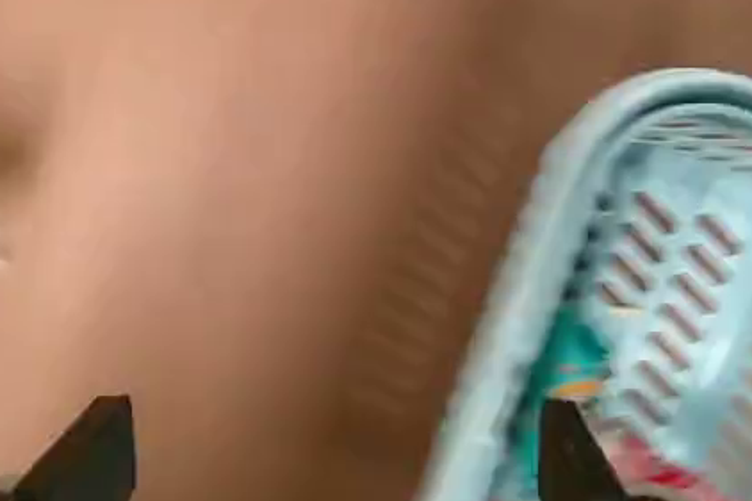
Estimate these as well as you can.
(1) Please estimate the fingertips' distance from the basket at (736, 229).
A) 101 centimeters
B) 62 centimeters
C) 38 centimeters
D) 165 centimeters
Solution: C) 38 centimeters
